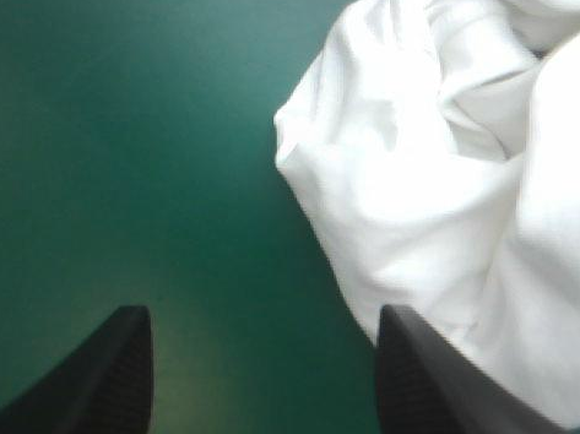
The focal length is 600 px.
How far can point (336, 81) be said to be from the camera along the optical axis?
0.690 feet

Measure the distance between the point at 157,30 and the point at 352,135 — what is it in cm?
8.5

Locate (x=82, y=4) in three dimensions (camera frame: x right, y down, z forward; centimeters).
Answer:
(-7.8, -8.0, 22.2)

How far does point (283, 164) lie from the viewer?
0.693ft

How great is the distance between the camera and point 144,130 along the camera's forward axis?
0.227 meters

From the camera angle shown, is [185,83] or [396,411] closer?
[396,411]

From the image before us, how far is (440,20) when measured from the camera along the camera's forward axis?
19.4cm

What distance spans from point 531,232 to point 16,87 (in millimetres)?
188

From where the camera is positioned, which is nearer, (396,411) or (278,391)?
(396,411)

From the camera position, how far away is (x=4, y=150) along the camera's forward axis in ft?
0.759

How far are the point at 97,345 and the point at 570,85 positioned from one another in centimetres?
14.8

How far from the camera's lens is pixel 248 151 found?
0.226 m

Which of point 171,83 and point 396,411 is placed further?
point 171,83

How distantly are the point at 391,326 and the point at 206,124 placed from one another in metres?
0.137

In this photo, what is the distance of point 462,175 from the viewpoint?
7.54 inches

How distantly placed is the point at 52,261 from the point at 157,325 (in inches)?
1.91

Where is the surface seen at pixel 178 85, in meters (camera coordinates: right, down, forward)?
(-0.042, -0.050, 0.224)

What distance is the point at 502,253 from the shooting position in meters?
0.187

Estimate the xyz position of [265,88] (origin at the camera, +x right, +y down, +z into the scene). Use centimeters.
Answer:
(-0.9, -4.8, 22.2)

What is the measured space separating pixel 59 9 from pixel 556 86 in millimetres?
174

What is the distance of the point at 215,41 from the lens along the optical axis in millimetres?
221
